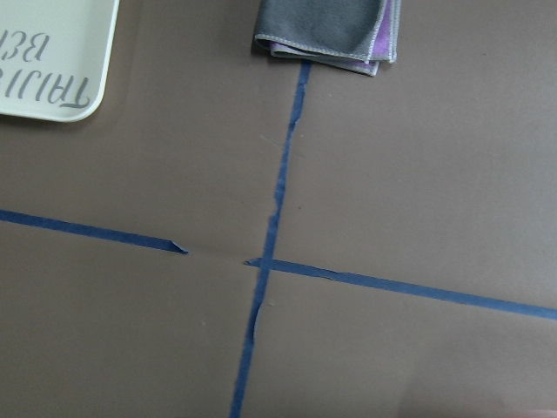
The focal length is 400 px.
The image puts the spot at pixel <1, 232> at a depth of 0.371 m.
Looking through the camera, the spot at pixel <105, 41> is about 0.386 m away.
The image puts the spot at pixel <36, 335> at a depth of 0.366 m.
